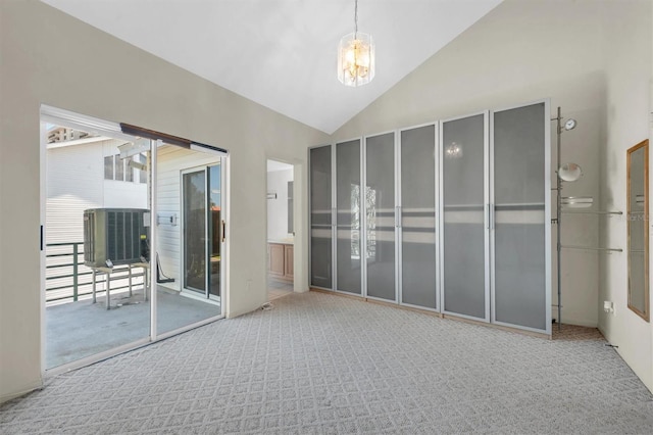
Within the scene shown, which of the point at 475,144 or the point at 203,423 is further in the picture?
the point at 475,144

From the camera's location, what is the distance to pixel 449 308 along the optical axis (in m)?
3.72

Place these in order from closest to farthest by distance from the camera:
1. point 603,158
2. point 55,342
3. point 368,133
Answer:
1. point 55,342
2. point 603,158
3. point 368,133

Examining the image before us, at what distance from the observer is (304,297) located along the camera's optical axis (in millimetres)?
4707

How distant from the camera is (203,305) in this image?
3971 millimetres

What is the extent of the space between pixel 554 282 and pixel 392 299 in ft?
6.48

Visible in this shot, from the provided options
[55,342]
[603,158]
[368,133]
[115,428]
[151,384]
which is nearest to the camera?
[115,428]

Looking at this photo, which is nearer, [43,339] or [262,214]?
[43,339]

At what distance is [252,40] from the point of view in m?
3.21

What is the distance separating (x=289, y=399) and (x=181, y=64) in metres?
3.34

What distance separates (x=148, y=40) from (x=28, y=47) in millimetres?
907

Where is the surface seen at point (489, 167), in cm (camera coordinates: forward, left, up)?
(340, -187, 57)

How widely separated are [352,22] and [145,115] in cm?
251

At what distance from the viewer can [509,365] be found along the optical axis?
2.57 metres

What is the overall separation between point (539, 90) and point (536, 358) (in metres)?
3.14

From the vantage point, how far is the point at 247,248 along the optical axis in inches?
157

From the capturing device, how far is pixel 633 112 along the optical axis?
2.53m

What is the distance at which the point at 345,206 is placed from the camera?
466 centimetres

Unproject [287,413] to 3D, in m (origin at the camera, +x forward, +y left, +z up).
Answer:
(1.95, 0.26, -1.29)

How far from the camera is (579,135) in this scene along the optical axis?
11.4 ft

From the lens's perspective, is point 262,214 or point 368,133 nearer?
point 262,214

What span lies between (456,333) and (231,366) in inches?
93.6

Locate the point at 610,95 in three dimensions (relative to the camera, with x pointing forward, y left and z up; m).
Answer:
(3.08, -2.95, 1.27)
